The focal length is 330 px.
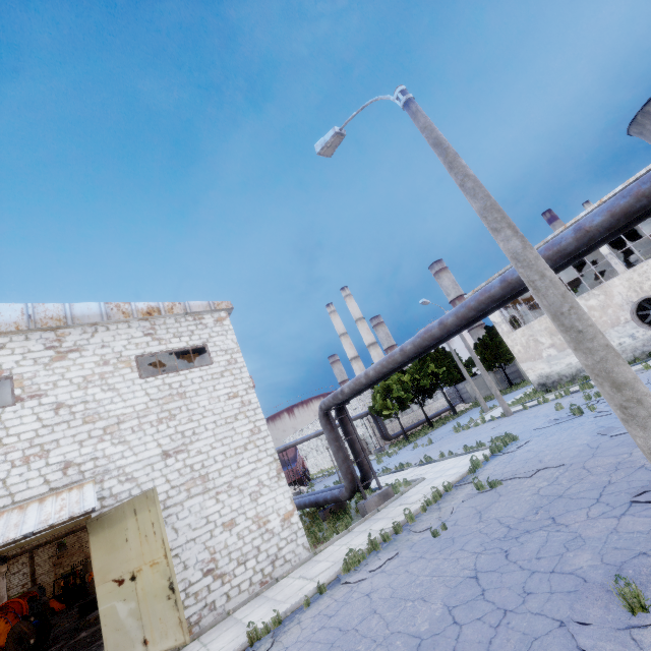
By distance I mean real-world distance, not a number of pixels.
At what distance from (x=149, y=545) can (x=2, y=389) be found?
1086cm

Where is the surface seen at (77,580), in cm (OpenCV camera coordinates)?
(-3503, 3603, 4603)

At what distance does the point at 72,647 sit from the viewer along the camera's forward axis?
13188 mm

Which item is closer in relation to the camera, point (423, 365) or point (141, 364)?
point (141, 364)

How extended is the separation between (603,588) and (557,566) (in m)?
1.02

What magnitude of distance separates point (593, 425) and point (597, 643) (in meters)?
11.0

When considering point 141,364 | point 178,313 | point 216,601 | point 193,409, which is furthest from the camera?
point 141,364

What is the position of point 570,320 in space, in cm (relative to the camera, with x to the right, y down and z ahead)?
(357, -7, 475)

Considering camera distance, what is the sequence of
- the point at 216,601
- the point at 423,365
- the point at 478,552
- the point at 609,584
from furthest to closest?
the point at 423,365
the point at 216,601
the point at 478,552
the point at 609,584

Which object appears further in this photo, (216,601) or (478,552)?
(216,601)

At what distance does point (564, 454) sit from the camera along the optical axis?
10.8 m

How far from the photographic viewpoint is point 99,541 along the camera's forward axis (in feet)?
31.5

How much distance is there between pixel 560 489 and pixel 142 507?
37.4 ft

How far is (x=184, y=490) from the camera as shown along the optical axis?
454 inches

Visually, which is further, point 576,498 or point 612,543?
point 576,498

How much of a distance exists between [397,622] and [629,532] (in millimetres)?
4343

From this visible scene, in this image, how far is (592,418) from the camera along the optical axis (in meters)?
13.3

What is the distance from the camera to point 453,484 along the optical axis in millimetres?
12977

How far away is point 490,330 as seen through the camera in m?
52.3

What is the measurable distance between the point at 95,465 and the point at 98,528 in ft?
6.33

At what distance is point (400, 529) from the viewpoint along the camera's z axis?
10.5 meters

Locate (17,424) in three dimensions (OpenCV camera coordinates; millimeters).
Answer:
(-9719, 3133, 10281)

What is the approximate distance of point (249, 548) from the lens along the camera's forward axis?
38.1 ft
